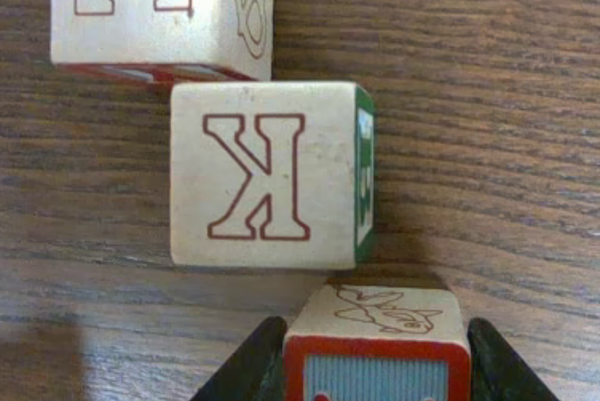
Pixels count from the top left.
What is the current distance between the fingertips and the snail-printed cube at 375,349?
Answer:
0.017 m.
